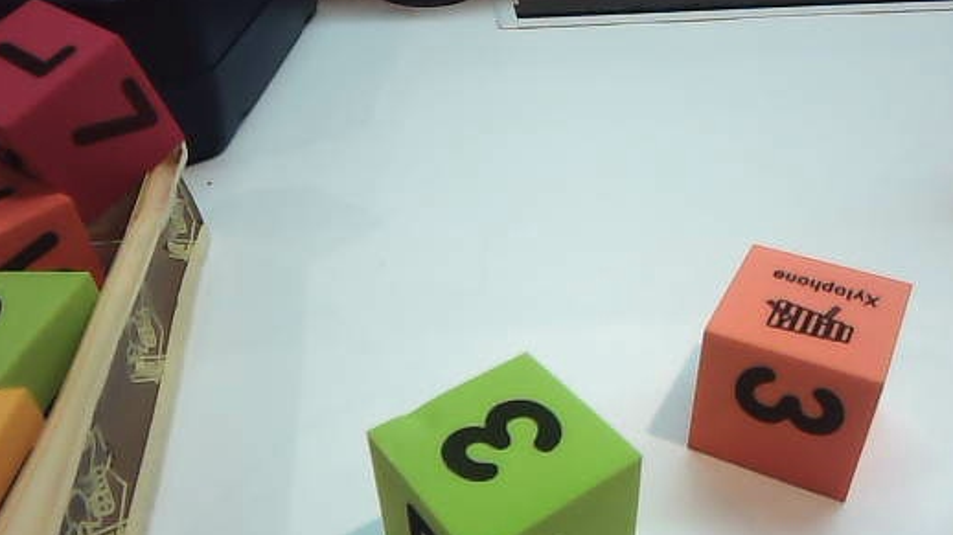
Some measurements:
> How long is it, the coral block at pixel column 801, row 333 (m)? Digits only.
0.069
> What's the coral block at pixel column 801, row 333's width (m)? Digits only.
0.049
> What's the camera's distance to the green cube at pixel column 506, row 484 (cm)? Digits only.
19.8
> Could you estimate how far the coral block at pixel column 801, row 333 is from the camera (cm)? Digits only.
24.2
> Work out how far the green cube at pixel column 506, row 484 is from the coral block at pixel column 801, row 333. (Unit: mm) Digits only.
100
